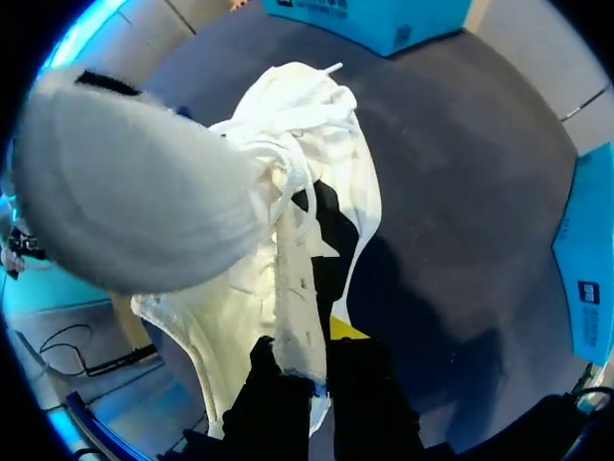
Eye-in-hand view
| pixel (461, 168) z-depth | 20.1cm |
| 3D distance between pixel (380, 231) and pixel (415, 87) | 22.2cm |
| distance from camera to pixel (496, 198) | 18.7cm |
| Euclidean distance pixel (366, 290) to pixel (452, 276) | 10.5cm |
| pixel (366, 290) camera depth | 21.7cm |
| sensor-to-pixel (430, 339) distance | 19.4cm |
| pixel (380, 231) z distance from camera | 21.9cm |
| pixel (415, 87) camera range | 22.0cm |
